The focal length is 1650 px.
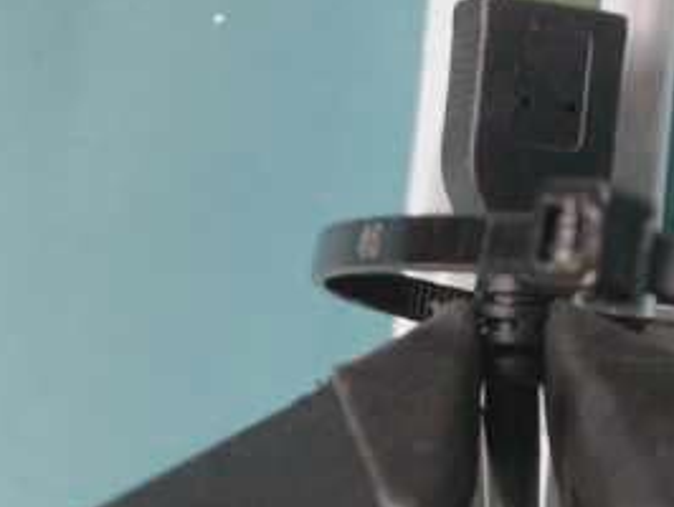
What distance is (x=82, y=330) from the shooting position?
0.216 m

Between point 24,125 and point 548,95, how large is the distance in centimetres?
8.9

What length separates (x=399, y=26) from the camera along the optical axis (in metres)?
0.221

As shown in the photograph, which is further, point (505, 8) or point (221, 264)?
point (221, 264)

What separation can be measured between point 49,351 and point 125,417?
1.3cm

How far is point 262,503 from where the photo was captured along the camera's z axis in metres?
0.092

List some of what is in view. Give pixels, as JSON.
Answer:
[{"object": "wire", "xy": [538, 74]}]

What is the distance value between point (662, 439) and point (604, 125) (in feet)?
0.202

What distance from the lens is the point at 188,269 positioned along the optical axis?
217 millimetres

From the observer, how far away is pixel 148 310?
0.709 feet

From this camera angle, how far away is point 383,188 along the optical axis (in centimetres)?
21.7

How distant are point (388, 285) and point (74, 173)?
0.060 metres

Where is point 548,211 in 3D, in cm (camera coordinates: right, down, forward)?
(1.7, -0.3, 13.1)

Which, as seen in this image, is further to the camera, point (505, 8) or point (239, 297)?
point (239, 297)

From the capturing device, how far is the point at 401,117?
218mm

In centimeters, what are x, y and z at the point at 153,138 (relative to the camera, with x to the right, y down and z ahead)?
(-2.4, -1.5, 22.0)

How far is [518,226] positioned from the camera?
0.140 metres

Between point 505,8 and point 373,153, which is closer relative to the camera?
point 505,8
